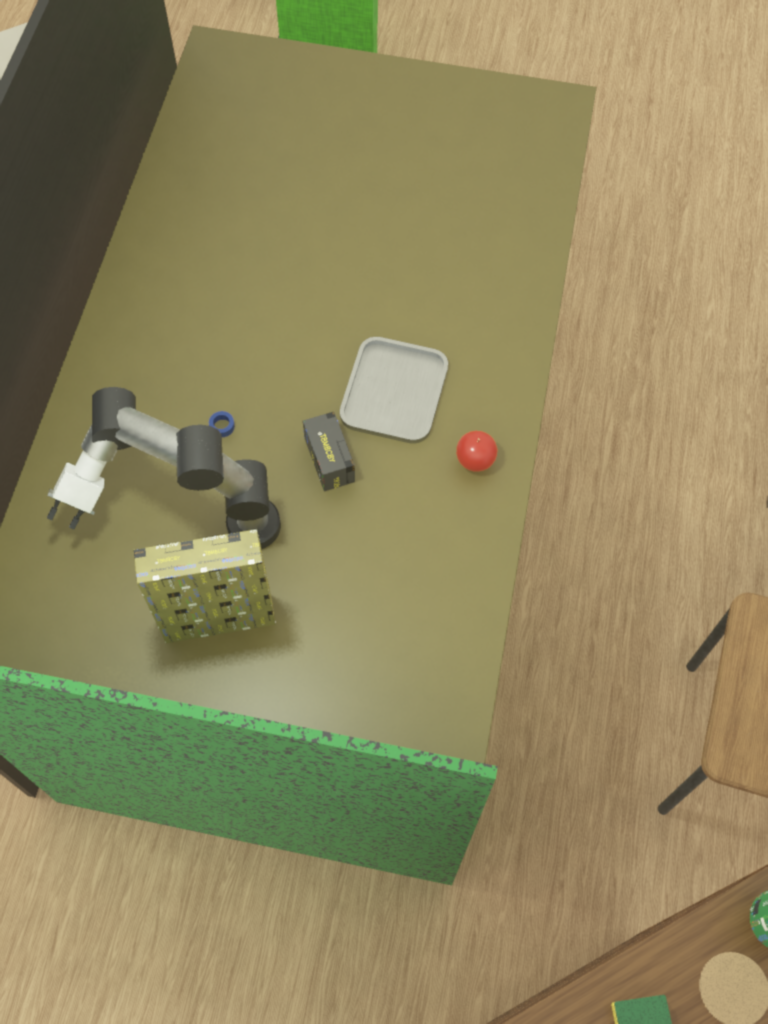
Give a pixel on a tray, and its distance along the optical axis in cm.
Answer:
(394, 390), 229.5 cm

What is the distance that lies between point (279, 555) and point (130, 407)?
1.264ft

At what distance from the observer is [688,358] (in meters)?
3.407

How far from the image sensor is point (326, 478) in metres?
2.154

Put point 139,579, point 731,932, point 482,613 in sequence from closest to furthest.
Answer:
point 731,932 → point 139,579 → point 482,613

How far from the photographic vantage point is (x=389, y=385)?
7.546 feet

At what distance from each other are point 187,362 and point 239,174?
19.46 inches

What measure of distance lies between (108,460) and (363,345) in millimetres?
590

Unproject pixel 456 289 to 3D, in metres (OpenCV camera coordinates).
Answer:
(0.150, -0.462, 2.407)

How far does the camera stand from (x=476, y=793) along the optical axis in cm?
186.8

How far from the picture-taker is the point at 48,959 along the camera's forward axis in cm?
267.3

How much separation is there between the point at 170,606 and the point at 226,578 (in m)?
0.127

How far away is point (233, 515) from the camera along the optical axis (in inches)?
79.53

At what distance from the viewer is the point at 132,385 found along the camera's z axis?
2.299 m

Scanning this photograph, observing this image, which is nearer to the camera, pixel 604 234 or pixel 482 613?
pixel 482 613

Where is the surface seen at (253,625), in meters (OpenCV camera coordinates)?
(-0.232, 0.202, 2.065)

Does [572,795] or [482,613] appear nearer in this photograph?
[482,613]

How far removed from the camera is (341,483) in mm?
2193
